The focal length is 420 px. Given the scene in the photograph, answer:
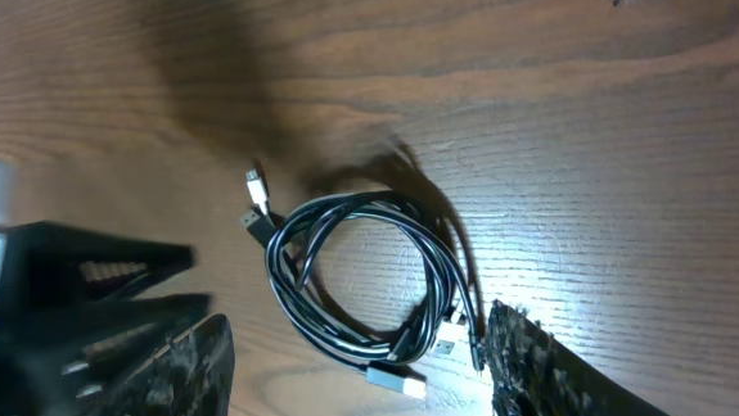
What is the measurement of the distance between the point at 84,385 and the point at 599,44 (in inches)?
10.66

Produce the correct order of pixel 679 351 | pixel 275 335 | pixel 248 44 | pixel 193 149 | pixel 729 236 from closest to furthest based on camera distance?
pixel 729 236 < pixel 679 351 < pixel 248 44 < pixel 193 149 < pixel 275 335

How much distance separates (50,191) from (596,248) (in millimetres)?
506

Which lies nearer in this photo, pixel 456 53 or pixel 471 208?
pixel 456 53

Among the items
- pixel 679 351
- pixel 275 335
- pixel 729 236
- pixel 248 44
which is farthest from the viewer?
pixel 275 335

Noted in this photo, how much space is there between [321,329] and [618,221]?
18.9cm

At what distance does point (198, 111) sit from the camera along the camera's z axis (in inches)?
11.73

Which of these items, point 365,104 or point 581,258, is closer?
point 581,258

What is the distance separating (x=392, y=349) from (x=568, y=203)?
0.141m

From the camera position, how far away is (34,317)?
0.543ft

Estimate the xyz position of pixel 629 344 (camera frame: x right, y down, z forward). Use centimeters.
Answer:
(13.0, 6.9, 21.5)

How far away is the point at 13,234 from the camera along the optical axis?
0.188 m

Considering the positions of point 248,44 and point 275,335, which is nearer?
point 248,44

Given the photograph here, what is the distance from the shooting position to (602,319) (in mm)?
218

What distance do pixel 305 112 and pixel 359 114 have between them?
0.038 m

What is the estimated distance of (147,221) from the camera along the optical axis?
0.365m

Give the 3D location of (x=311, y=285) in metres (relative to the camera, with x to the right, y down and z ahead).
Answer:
(-0.042, 0.056, 0.299)

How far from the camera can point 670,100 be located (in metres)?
0.178

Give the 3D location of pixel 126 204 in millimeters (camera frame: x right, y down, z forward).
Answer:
(-224, -3, 372)

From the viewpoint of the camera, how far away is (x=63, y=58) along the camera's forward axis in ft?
1.152

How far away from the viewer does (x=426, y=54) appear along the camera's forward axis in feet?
0.708

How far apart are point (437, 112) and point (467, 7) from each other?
0.052 meters

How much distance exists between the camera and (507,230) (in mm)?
225
